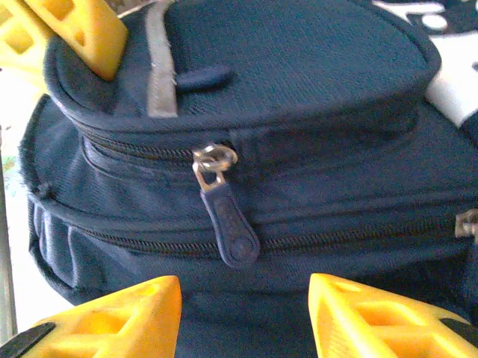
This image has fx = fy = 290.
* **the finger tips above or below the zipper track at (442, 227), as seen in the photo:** below
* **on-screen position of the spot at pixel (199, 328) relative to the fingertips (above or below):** below
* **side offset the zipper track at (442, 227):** 3 inches right
